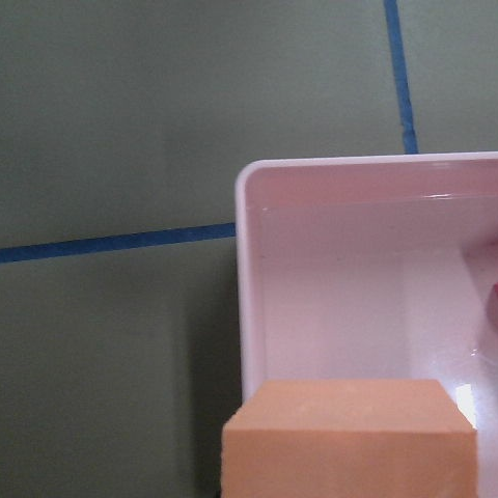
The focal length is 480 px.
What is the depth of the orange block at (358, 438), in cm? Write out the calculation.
True span ≈ 5.6 cm
Edge pixels: (223, 438), (475, 438)
Span in the image = 475 − 223 = 252 px
Depth = focal length × true span / span in the image = 480 × 5.6 / 252 = 10.7 cm
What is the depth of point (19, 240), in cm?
33.0
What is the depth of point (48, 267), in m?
0.331
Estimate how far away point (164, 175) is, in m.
0.341
